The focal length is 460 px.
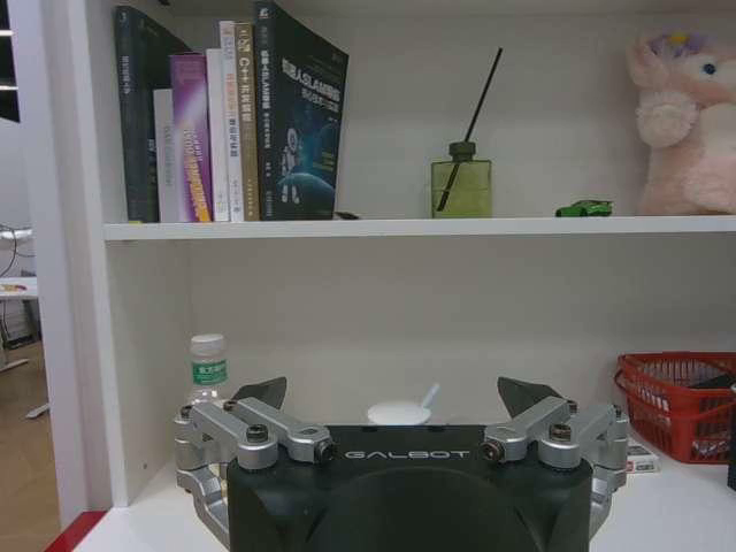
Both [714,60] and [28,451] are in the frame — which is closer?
[714,60]

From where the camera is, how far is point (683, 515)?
527 millimetres

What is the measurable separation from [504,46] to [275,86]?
0.395 m

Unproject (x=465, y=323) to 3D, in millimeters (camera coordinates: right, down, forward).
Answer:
(162, 69, 773)

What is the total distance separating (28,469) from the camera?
2111 mm

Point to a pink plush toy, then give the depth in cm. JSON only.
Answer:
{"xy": [689, 109], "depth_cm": 58.6}

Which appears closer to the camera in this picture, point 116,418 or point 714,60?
point 116,418

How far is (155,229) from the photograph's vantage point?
20.26 inches

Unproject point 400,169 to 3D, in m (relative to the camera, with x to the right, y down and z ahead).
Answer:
(0.050, -0.185, 0.741)

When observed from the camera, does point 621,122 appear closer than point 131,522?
No

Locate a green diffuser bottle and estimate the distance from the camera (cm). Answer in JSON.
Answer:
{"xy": [460, 188], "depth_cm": 68.9}

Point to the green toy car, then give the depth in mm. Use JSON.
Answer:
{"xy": [583, 207], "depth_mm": 596}

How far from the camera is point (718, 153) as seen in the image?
1.893ft

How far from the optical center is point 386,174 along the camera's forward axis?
74.2 centimetres

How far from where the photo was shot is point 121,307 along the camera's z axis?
547mm

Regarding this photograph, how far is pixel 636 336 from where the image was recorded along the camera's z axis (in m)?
0.779

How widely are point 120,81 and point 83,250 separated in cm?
34.1

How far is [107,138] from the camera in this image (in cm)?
52.4

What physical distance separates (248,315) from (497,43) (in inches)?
23.61

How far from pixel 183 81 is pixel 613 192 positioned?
0.662 meters
